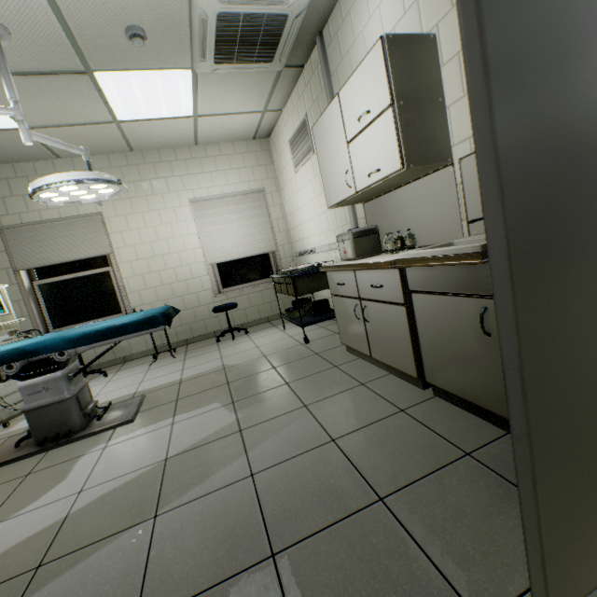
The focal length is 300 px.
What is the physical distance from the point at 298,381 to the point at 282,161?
13.0 feet

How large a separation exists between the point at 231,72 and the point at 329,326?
11.1ft

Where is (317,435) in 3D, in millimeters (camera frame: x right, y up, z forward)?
(120, -857, 1871)

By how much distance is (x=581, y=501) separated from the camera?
0.81 m

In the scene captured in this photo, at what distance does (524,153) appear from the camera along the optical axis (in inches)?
26.0

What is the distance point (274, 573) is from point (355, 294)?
1926mm

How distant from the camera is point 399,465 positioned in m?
1.48

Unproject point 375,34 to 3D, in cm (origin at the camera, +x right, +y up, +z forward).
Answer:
(62, 214, 241)

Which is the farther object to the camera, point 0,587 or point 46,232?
point 46,232

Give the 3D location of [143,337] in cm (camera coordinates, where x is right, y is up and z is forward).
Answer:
(-263, -66, 506)

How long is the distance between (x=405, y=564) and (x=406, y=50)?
2630 millimetres

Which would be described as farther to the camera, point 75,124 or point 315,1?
point 75,124

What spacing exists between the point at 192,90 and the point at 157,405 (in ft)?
11.8

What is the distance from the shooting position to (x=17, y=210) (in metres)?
4.42

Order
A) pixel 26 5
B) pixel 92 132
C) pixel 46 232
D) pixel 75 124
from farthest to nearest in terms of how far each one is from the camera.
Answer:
1. pixel 46 232
2. pixel 92 132
3. pixel 75 124
4. pixel 26 5

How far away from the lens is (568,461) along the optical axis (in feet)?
2.57

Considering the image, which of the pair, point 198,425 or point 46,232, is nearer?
point 198,425

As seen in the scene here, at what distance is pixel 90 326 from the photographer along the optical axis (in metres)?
2.80

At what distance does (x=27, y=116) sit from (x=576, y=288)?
16.5 ft

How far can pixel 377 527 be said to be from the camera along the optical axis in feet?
3.91

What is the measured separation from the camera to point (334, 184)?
2.80 metres

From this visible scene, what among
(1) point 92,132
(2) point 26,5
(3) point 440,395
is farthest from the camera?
(1) point 92,132

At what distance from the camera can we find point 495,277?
707mm
